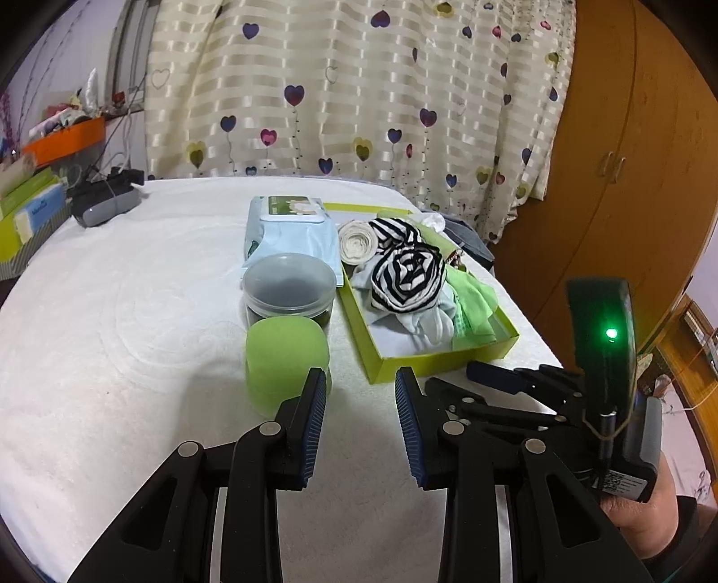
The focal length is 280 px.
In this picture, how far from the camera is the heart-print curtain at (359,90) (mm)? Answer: 603 mm
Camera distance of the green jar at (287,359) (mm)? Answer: 145 mm
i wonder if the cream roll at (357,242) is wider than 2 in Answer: nope
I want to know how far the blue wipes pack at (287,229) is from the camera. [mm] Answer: 243 mm
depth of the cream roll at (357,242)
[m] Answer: 0.271 m
